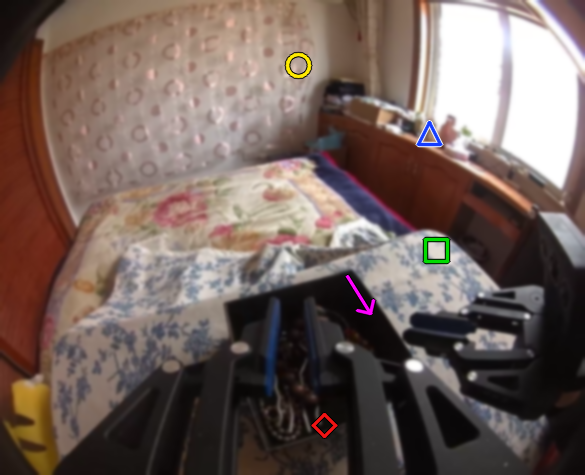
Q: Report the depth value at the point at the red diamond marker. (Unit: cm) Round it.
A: Roughly 15 cm.
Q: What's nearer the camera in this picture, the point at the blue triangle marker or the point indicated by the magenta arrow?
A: The point indicated by the magenta arrow.
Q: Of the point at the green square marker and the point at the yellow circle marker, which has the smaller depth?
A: The point at the green square marker.
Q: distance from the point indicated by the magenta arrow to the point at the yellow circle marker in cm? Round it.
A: Roughly 208 cm.
